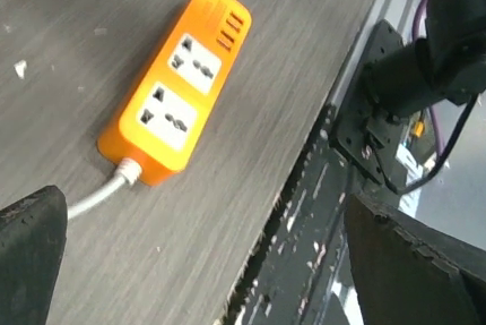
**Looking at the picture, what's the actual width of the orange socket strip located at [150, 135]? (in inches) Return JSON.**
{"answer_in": 1.9}

